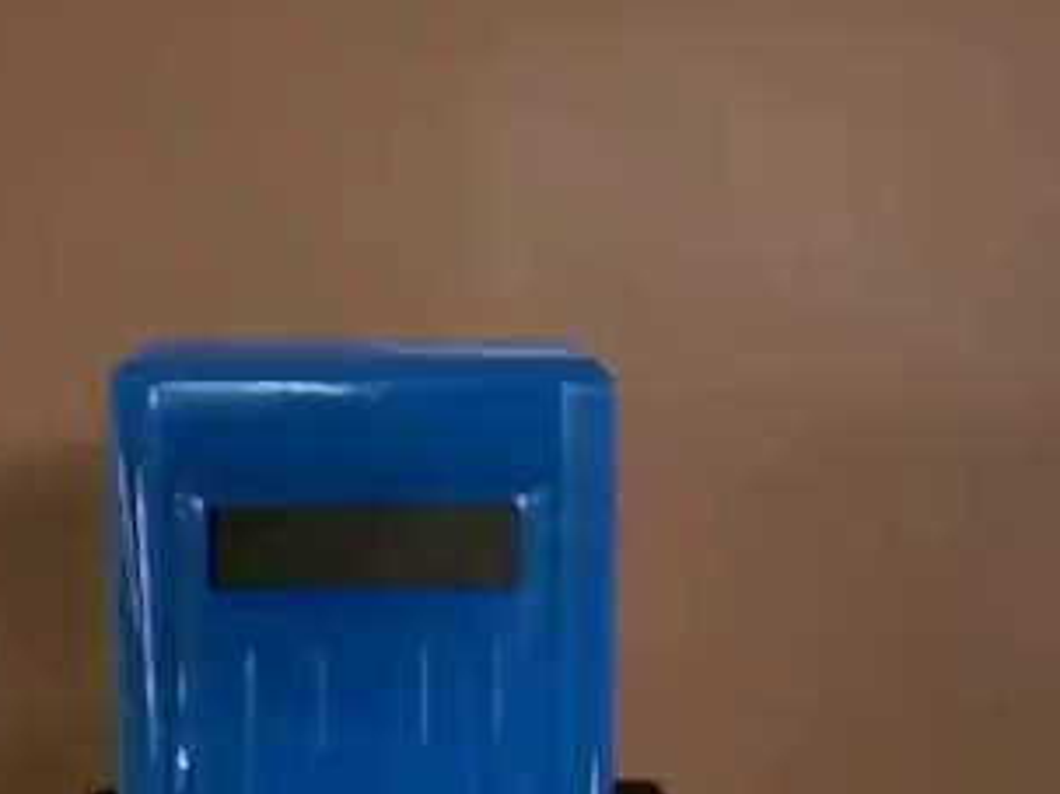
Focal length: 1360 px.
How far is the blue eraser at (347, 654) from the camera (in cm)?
13.0
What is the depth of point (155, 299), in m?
0.298
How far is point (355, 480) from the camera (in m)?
0.128
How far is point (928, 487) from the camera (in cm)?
30.9
